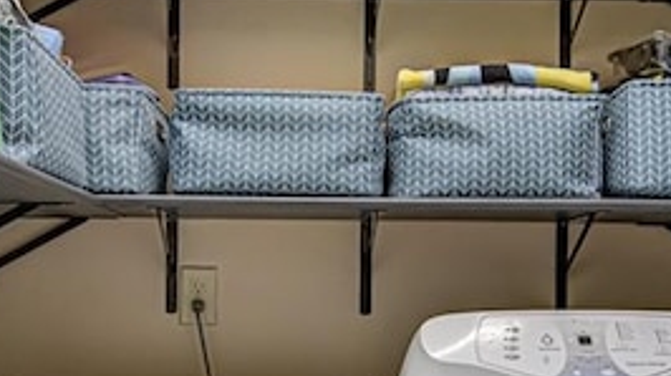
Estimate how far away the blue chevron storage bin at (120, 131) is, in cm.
156.2
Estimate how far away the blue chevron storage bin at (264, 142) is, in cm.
158.5
